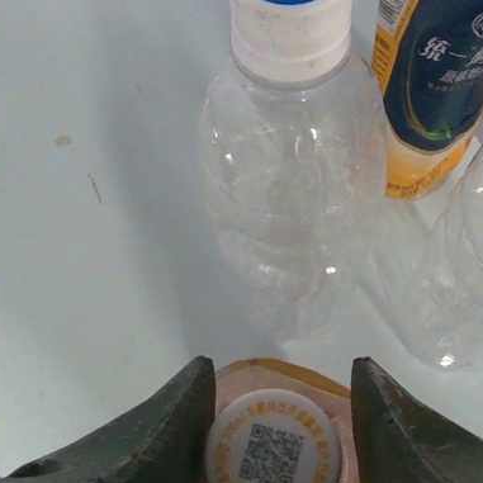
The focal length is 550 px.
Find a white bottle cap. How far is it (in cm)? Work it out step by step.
Position in the image: (274, 457)
Opposite edges: (206, 459), (340, 459)
Apparent span = 340 − 206 = 134 px
Physical span ≈ 2.8 cm
Depth = focal length × physical span ÷ apparent span = 550 × 2.8 ÷ 134 = 11.5 cm
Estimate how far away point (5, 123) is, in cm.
36.7
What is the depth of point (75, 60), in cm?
38.6
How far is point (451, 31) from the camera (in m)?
0.226
